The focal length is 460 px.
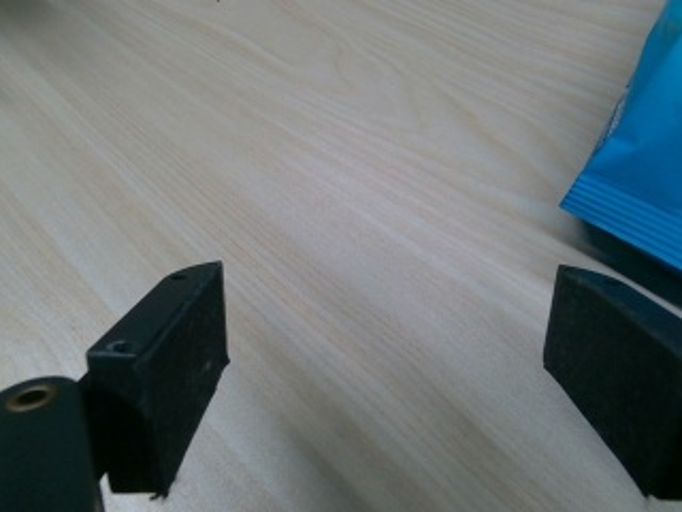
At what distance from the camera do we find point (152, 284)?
150mm

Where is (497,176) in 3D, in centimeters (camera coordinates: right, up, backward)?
(5.7, 2.9, -16.9)

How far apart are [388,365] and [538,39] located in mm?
172

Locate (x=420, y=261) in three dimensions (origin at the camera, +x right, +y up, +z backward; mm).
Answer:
(26, -2, -150)

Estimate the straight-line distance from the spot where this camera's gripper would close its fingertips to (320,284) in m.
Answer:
0.038

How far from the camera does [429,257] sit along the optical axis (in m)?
0.151

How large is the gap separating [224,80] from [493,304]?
0.150m

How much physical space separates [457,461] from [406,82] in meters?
0.152

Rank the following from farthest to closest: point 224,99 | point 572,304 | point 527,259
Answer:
point 224,99, point 527,259, point 572,304

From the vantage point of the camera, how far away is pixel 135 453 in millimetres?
67

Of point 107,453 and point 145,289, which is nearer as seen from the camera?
point 107,453

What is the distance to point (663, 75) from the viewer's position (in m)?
0.114

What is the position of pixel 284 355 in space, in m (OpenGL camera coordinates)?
(-0.016, -0.029, -0.135)

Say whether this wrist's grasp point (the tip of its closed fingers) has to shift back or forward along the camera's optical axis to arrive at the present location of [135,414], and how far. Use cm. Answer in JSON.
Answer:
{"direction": "back", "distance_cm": 4.8}

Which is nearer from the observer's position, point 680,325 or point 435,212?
point 680,325

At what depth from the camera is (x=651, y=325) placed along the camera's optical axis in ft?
0.230

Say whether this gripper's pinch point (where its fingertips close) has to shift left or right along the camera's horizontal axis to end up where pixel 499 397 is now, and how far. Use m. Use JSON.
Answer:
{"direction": "right", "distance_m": 0.035}

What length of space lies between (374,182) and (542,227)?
0.060 meters

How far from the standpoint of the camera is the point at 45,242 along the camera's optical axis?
0.161m

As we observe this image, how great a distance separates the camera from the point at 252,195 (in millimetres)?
169

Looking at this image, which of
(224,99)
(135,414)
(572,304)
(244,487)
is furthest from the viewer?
(224,99)

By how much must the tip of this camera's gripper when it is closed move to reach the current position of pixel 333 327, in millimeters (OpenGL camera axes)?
(-11, -15, -27)

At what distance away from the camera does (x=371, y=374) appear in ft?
0.429

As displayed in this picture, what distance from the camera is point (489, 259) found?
0.491 feet

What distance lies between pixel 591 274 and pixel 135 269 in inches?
5.25

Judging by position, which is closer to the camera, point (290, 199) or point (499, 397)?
point (499, 397)

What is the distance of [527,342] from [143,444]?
0.350 ft
